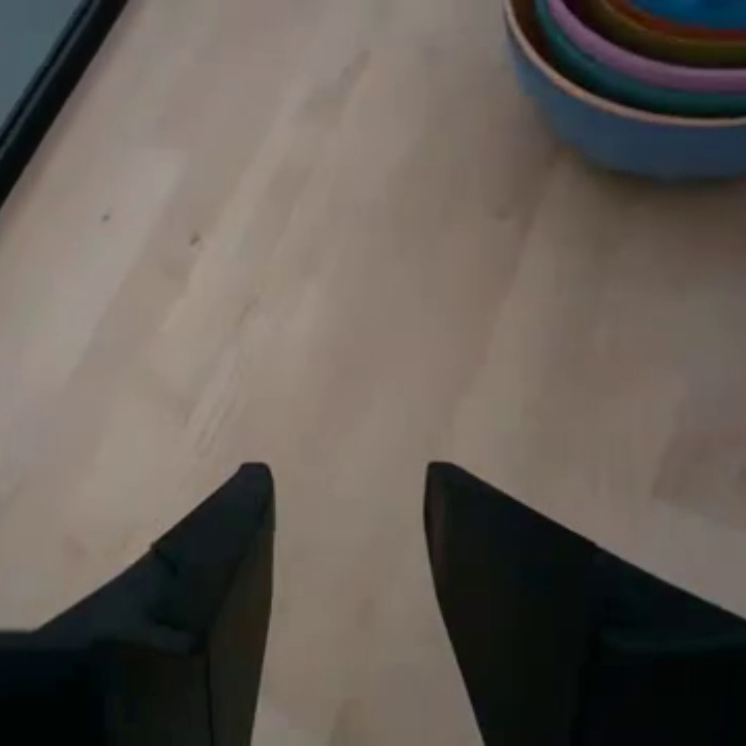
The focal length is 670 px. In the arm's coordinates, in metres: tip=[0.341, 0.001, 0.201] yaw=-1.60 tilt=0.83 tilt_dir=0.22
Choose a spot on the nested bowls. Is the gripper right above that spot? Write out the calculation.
Nested bowls: at (724, 54)
Spot straight below the gripper: (443, 626)
Offset right in the picture ~ 0.130 m
Offset up in the picture ~ 0.189 m
Picture right, in the arm's axes = (cos(yaw), sin(yaw)) = (cos(-1.60), sin(-1.60)) = (-0.029, -1.000)
Picture up, in the arm's axes = (-sin(yaw), cos(yaw)) = (1.000, -0.029)
Move = offset right * picture right + offset up * picture up = 0.130 * (-0.029, -1.000) + 0.189 * (1.000, -0.029) = (0.185, -0.135) m
New position = tip + move = (0.341, 0.001) + (0.185, -0.135) = (0.526, -0.134) m
Length of the move = sqrt(0.185**2 + (-0.135)**2) = 0.229 m
Lined up (within 0.02 m)? 0.229 >= 0.02, so no
